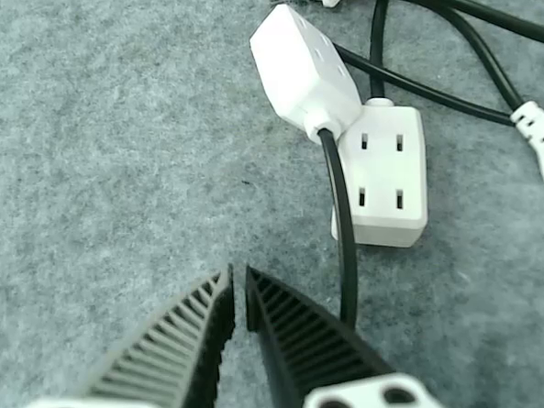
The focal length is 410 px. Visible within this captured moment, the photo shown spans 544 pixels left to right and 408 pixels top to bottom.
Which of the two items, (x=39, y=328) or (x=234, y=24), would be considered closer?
(x=39, y=328)

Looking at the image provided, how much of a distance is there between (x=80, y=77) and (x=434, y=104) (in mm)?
154

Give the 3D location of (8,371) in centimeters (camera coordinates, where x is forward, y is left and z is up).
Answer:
(15.4, 9.8, -6.2)

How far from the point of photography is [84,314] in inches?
6.19

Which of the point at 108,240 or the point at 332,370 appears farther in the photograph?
the point at 108,240

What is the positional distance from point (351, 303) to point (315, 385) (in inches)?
1.57

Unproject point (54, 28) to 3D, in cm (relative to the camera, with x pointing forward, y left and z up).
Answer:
(19.8, 10.3, 8.3)

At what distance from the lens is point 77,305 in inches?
6.24

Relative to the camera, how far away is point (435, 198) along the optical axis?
0.155 m

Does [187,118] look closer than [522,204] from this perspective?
No

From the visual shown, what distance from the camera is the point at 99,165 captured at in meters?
0.174

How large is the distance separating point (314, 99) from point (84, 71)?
11.5 centimetres

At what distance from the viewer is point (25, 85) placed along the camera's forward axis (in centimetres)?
19.1

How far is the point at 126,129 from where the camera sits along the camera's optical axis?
178 millimetres

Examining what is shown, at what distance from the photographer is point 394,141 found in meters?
0.142

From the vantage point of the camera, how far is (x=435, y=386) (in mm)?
137

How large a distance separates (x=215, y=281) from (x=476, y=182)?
10.4cm

